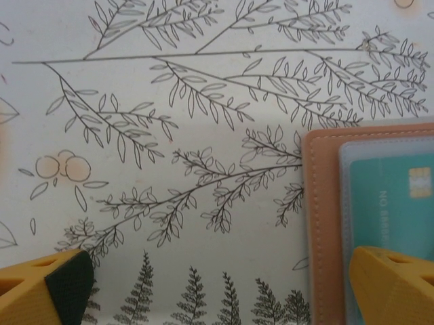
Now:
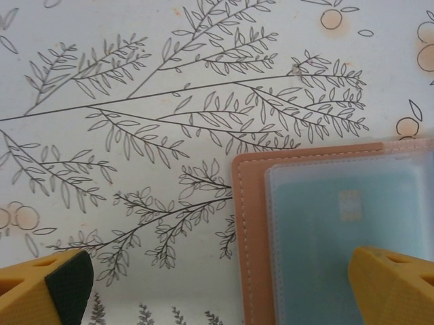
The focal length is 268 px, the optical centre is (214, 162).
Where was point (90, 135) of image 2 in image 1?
[153, 87]
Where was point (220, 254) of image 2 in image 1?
[275, 222]
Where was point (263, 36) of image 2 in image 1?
[337, 7]
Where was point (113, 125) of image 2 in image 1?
[178, 80]
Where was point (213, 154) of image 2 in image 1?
[278, 120]
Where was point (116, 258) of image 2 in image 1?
[170, 219]
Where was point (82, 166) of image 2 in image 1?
[142, 119]
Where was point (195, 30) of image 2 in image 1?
out of view
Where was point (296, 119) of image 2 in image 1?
[361, 94]
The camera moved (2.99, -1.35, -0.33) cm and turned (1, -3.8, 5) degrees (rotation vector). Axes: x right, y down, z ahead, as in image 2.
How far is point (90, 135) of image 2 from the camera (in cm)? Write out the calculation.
Same point in image 1: (153, 87)
Lens distortion: small
Corrected for the turn = (153, 87) rotated by (-1, 3.8, -5) degrees = (166, 98)
Disparity in x = 166 - 90 = 76 px
Pixels from centre = 166 - 214 = -48 px
Depth = (focal length * move right - pixels from centre * move ahead) / disparity = (268 * 2.99 - (-48) * (-0.33)) / 76 = (801.32 - 15.84) / 76 = 785.48 / 76 = 10.3 cm
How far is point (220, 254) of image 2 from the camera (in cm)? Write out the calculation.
Same point in image 1: (275, 222)
Lens distortion: small
Corrected for the turn = (275, 222) rotated by (-1, 3.8, -5) degrees = (300, 222)
Disparity in x = 300 - 220 = 80 px
Pixels from centre = 300 - 214 = 86 px
Depth = (focal length * move right - pixels from centre * move ahead) / disparity = (268 * 2.99 - 86 * (-0.33)) / 80 = (801.32 - (-28.38)) / 80 = 829.7 / 80 = 10.4 cm
